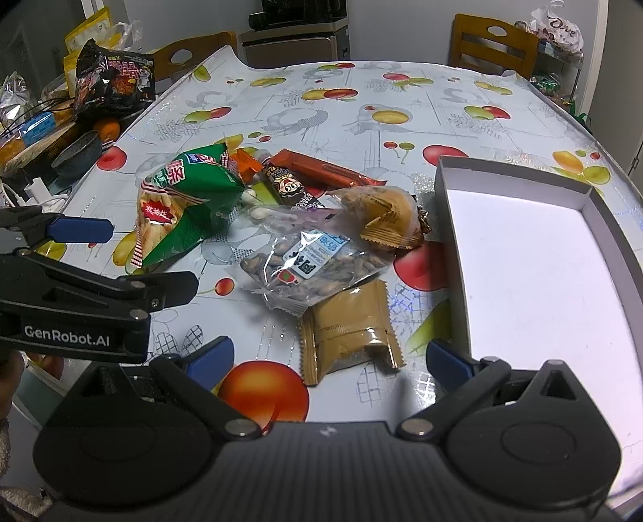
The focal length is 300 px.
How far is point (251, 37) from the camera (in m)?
0.95
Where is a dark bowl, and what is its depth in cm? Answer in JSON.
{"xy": [83, 153], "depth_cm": 40.6}
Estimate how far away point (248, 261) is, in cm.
20.5
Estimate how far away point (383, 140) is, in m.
0.35
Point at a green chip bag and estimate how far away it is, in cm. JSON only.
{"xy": [186, 200], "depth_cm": 23.2}
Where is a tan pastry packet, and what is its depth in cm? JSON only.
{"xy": [347, 330], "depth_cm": 17.1}
